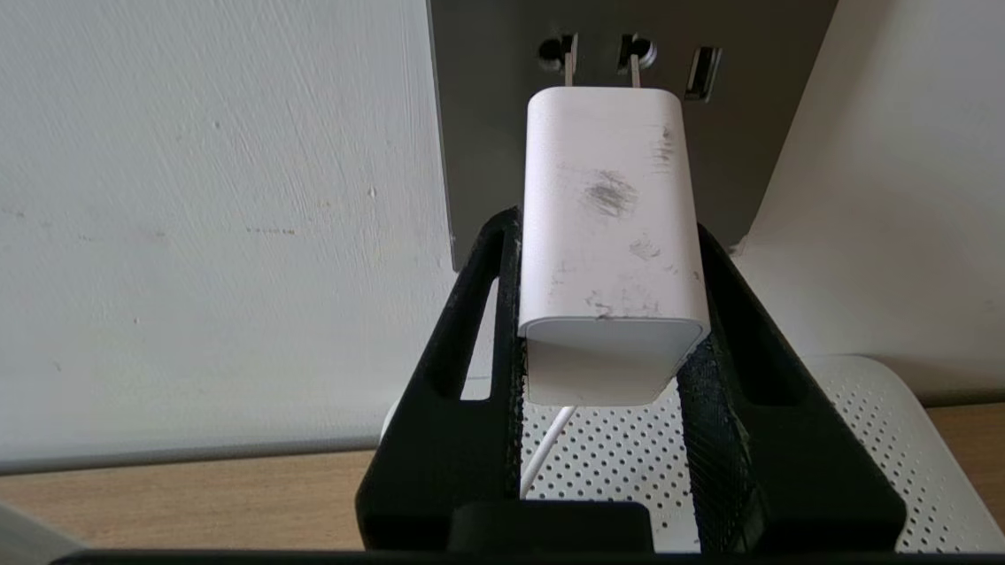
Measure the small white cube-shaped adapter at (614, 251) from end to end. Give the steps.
Real size: about 5.8 cm
Opposite edges: (614, 88), (614, 405)
Size in the image = 405 - 88 = 317 px
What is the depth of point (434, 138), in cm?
14.9
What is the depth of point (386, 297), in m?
0.19
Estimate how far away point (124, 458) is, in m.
0.24
